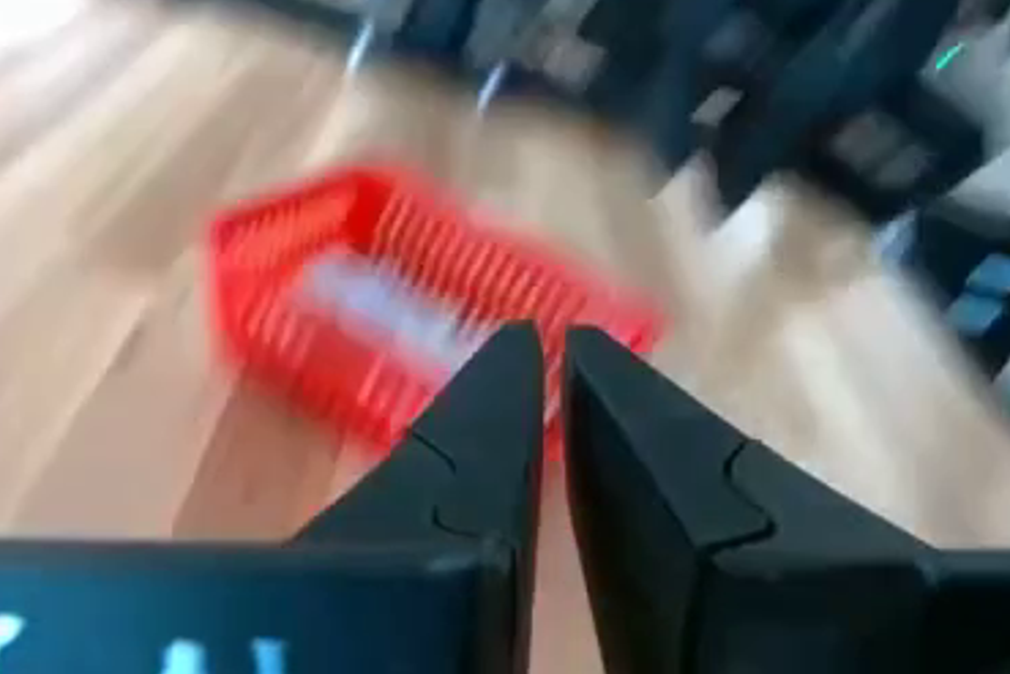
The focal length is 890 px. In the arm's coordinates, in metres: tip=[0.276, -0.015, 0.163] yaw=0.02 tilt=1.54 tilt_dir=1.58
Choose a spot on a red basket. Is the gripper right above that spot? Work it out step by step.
Red basket: at (372, 214)
Where the gripper would land: below the picture
Gap right in the picture ≈ -0.031 m
Gap up in the picture ≈ 0.277 m
Picture right, in the arm's axes = (cos(yaw), sin(yaw)) = (cos(0.02), sin(0.02)) = (1.000, 0.020)
Picture up, in the arm's axes = (-sin(yaw), cos(yaw)) = (-0.020, 1.000)
Move = gap right × picture right + gap up × picture up = -0.031 × (1.000, 0.020) + 0.277 × (-0.020, 1.000) = (-0.037, 0.276) m
New position = tip + move = (0.276, -0.015) + (-0.037, 0.276) = (0.239, 0.261) m
Length of the move = √((-0.037)² + 0.276²) = 0.278 m
Lined up (within 0.02 m)? 0.278 ≥ 0.02, so no
